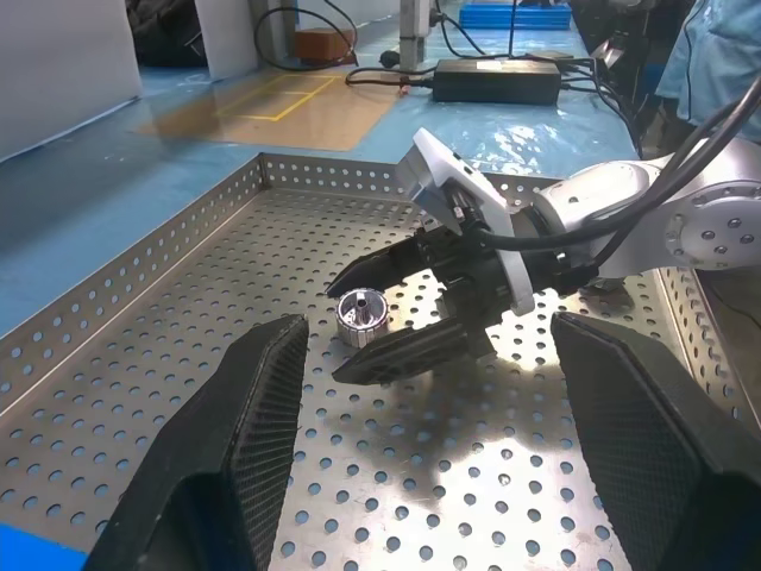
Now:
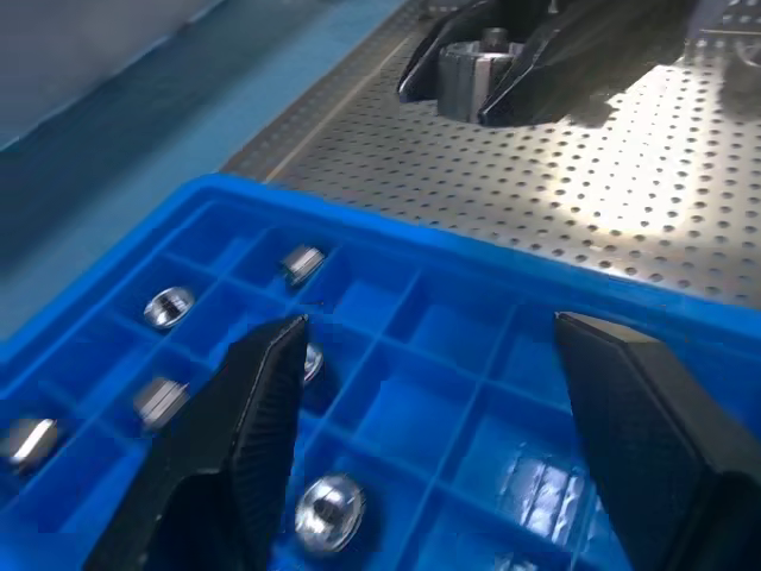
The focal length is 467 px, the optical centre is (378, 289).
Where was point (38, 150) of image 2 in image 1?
out of view
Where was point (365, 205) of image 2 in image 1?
hidden
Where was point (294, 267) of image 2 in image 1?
out of view
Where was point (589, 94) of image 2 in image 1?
moved
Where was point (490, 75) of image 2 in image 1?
moved
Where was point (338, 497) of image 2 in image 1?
out of view
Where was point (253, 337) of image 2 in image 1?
on the gripper
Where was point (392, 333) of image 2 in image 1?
out of view
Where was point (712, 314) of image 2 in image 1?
out of view
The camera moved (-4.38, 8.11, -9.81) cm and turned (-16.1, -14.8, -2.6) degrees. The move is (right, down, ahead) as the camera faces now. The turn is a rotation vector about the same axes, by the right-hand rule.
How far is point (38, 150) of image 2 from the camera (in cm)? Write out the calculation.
In image 1: out of view, so can't triangulate
Depth by eye ≈ 50.6 cm
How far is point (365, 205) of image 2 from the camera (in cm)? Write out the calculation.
In image 1: hidden, so can't triangulate
Depth by eye ≈ 36.6 cm
